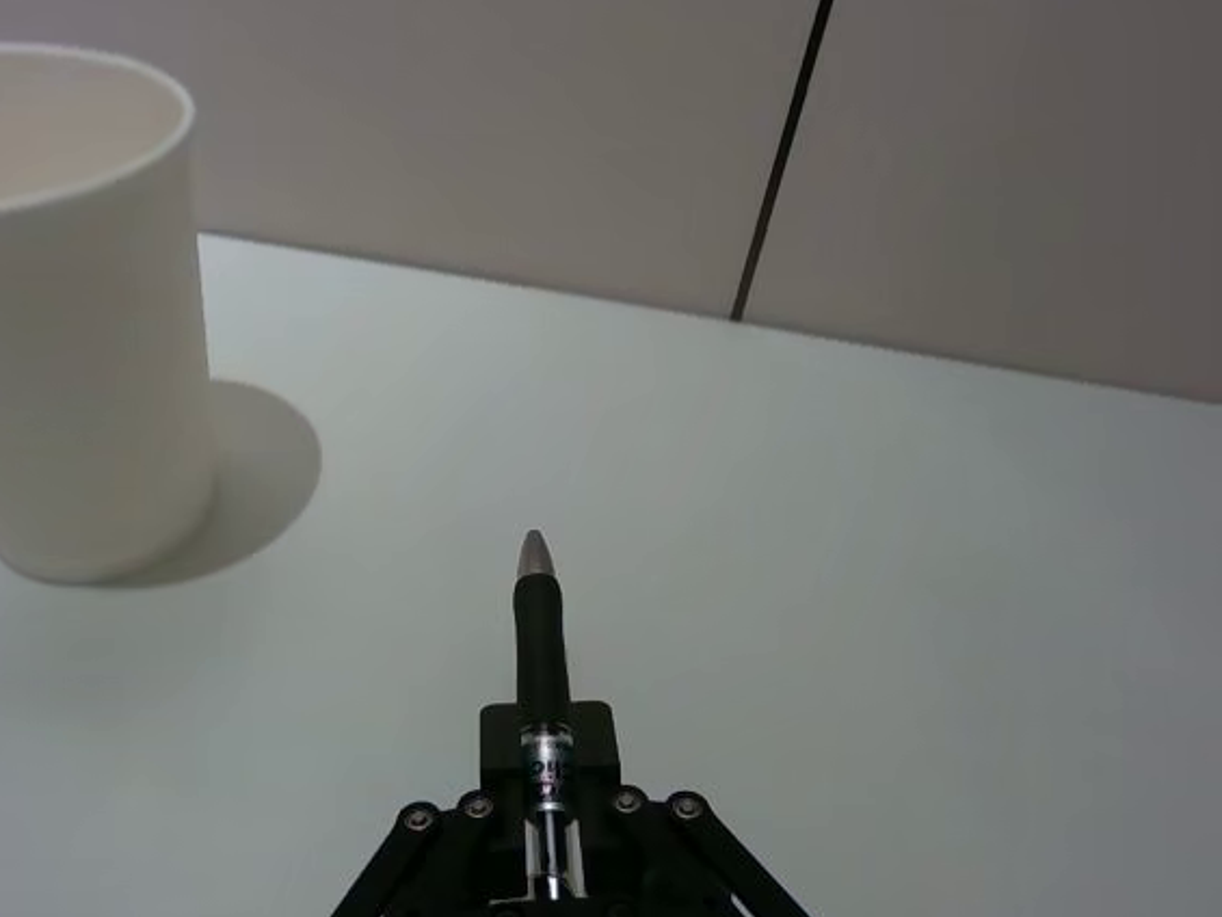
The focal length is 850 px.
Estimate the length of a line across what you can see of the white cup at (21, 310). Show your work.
Actual size: about 13.7 cm
Edge pixels: (4, 44), (38, 575)
Size in pixels = sqrt((38 - 4)^2 + (575 - 44)^2) = 532 px
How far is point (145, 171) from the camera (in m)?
0.166
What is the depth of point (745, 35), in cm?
28.2
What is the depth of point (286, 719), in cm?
21.3
